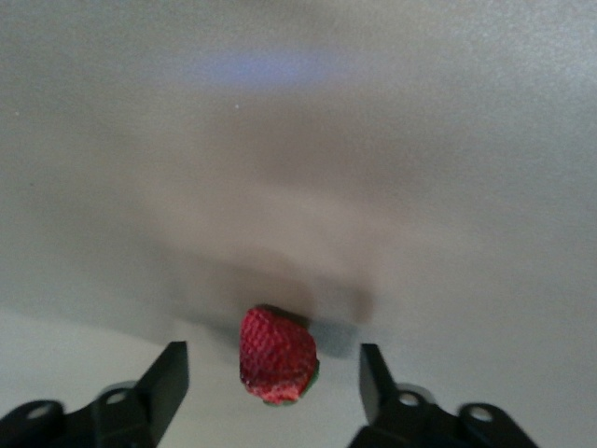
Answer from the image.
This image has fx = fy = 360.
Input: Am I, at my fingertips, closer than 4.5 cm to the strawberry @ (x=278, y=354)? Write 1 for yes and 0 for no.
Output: 1
